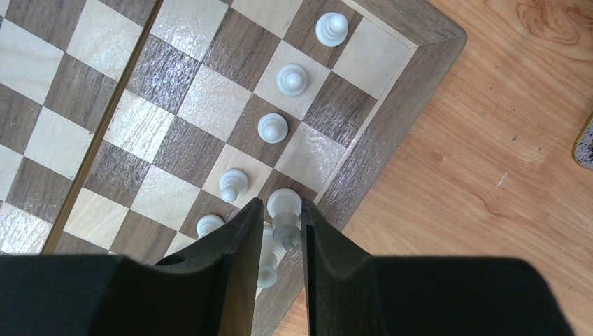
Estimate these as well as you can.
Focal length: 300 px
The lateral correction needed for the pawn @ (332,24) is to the right.
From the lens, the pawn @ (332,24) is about one hundred forty-four millimetres away.
